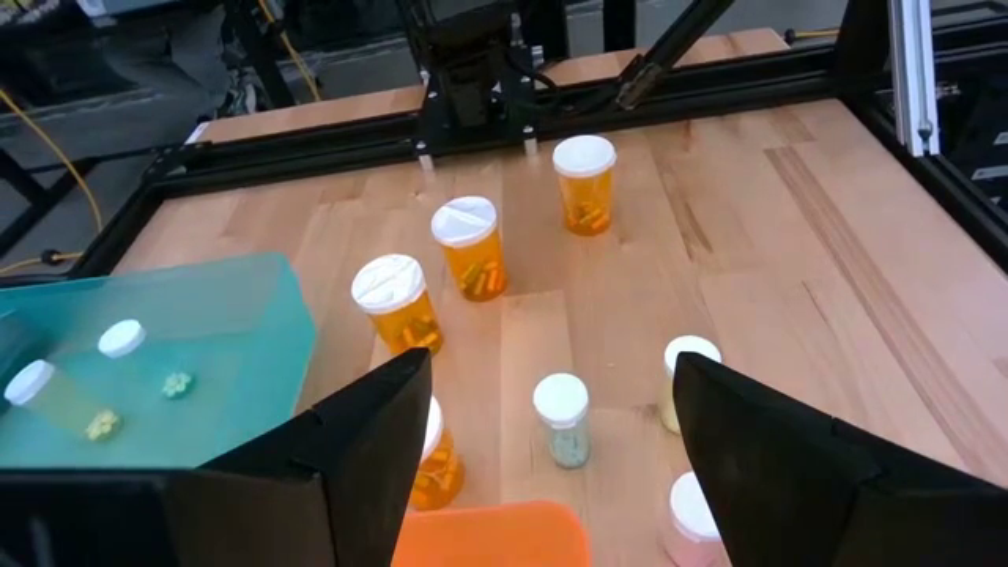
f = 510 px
Ignore everything else; how wide is the white cap at column 386, row 289?
=> 4.5 cm
Please compute the straight-line distance between the white cap at column 386, row 289 and the teal bin at column 222, row 315.
=> 16.5 cm
depth from camera for the orange bin at column 526, row 534
=> 22.0 cm
Pick the nearer of the white cap at column 386, row 289 and the teal bin at column 222, row 315.
=> the white cap
